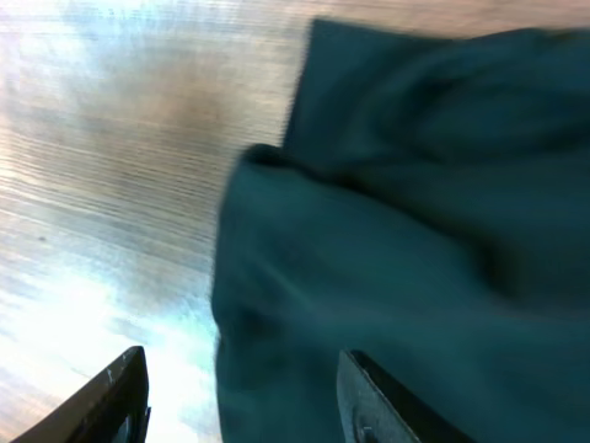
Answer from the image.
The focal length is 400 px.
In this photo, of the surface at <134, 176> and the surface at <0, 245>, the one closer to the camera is the surface at <134, 176>.
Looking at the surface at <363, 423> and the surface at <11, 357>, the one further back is the surface at <11, 357>.
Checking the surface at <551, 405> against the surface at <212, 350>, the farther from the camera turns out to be the surface at <212, 350>.
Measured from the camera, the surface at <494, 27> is 0.168 meters away.
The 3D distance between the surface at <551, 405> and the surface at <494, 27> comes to 0.163 meters.
